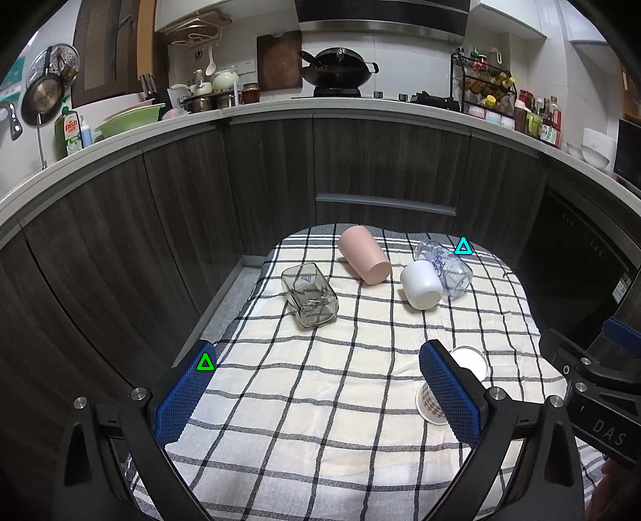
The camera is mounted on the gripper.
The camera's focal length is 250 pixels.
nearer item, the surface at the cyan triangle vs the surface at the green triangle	the surface at the green triangle
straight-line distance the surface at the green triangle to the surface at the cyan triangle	652 millimeters
